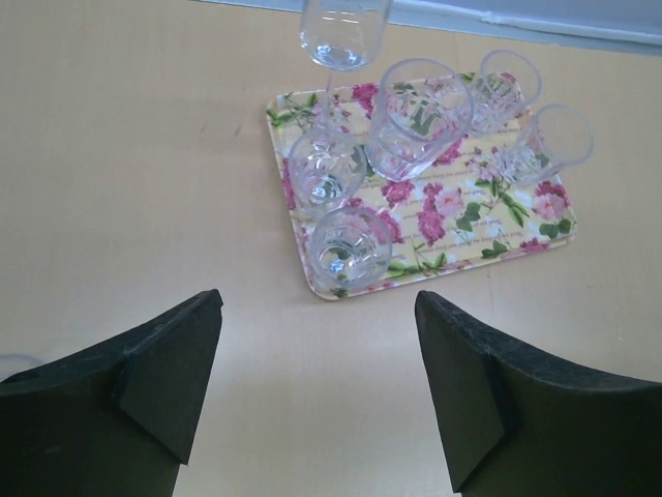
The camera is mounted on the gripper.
1. The tray at (x=455, y=207) sideways from the fingers: how far, in metres? Positive means right.
0.132
2. Range to the tray at (x=455, y=207), in metres?
0.417
